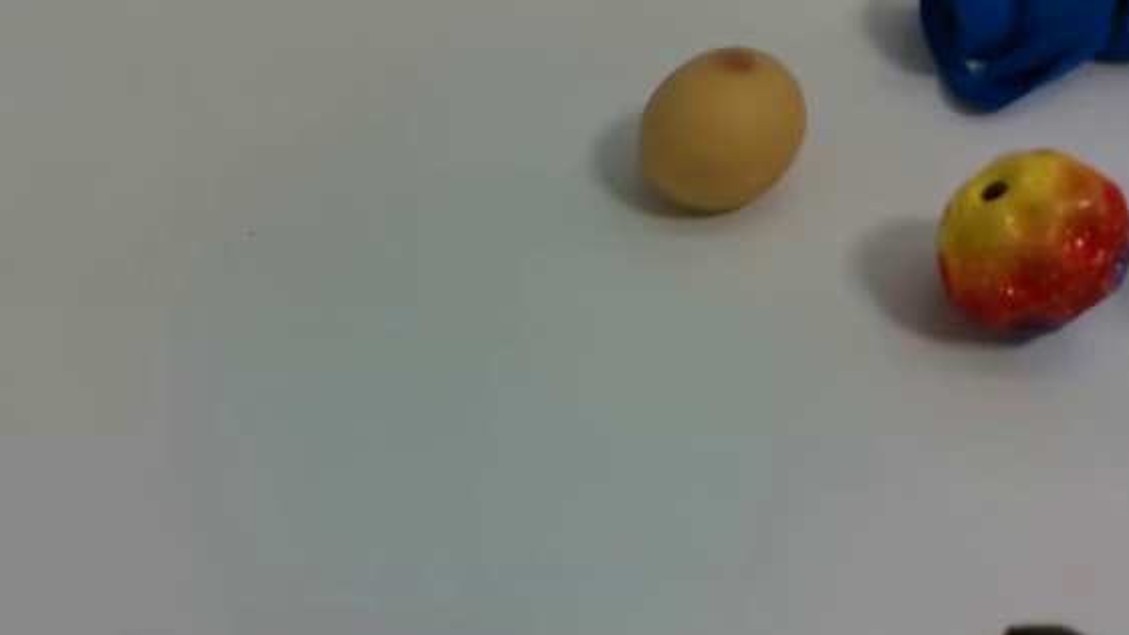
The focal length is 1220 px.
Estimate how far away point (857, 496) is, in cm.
44.2
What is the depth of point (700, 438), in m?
0.459
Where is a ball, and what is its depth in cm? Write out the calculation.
Pixel: (1037, 244)
Endpoints: (969, 179), (1094, 305)
Span in the image = √((1094 - 969)² + (305 - 179)²) = 177 px
Actual span ≈ 6.4 cm
Distance from the camera = focal length × actual span / span in the image = 1220 × 6.4 / 177 = 44.1 cm
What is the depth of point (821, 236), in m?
0.526
